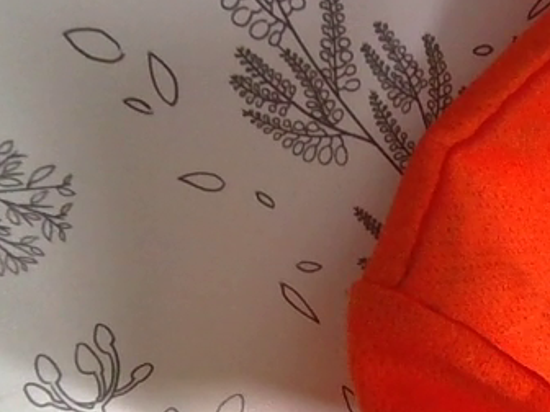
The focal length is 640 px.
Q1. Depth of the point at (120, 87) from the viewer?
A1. approx. 8.7 cm

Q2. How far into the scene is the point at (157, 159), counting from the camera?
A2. approx. 9.0 cm

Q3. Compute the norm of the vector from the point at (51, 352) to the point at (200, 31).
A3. approx. 5.0 cm

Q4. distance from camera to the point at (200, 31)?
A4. approx. 8.7 cm

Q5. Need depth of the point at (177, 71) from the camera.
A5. approx. 8.8 cm

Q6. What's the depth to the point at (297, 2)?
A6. approx. 8.7 cm

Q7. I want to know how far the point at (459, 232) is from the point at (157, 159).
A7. approx. 4.6 cm

